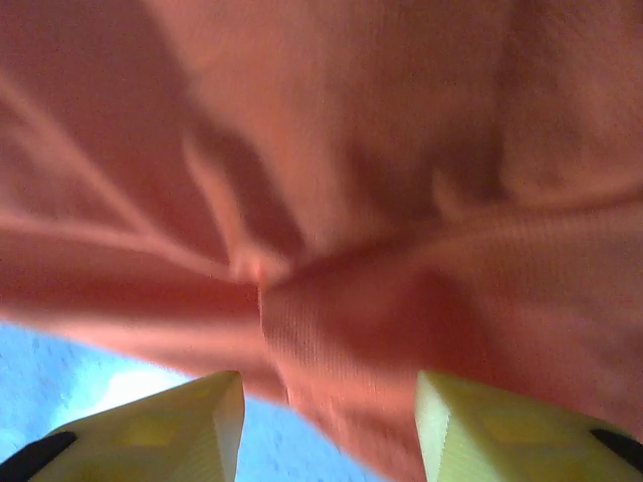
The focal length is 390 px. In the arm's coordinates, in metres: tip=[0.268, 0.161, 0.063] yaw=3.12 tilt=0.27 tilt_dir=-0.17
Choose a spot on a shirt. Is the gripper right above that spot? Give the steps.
Shirt: at (382, 151)
Going straight down, the gripper lands at: (353, 322)
Gap right in the picture ~ 0.006 m
Gap up in the picture ~ 0.050 m
Picture right, in the arm's axes = (cos(yaw), sin(yaw)) = (cos(3.12), sin(3.12)) = (-1.000, 0.022)
Picture up, in the arm's axes = (-sin(yaw), cos(yaw)) = (-0.022, -1.000)
Move = gap right * picture right + gap up * picture up = 0.006 * (-1.000, 0.022) + 0.050 * (-0.022, -1.000) = (-0.007, -0.050) m
Goal = tip + move = (0.268, 0.161) + (-0.007, -0.050) = (0.261, 0.111) m
Distance to move = sqrt((-0.007)**2 + (-0.050)**2) = 0.050 m
Lined up (within 0.02 m)? 0.050 >= 0.02, so no
